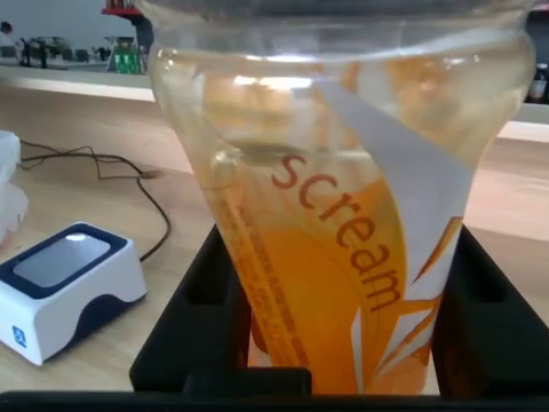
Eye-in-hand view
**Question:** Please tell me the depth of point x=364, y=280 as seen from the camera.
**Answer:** Around 7.0 centimeters.

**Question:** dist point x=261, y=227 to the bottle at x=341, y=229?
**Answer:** Around 1.4 centimeters.

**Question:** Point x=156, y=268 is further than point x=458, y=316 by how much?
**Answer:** Around 37.7 centimeters.

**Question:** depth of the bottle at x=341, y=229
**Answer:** Around 6.5 centimeters.

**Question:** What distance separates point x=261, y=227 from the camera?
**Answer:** Around 6.8 centimeters.

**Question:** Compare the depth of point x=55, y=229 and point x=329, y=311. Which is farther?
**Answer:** Point x=55, y=229.

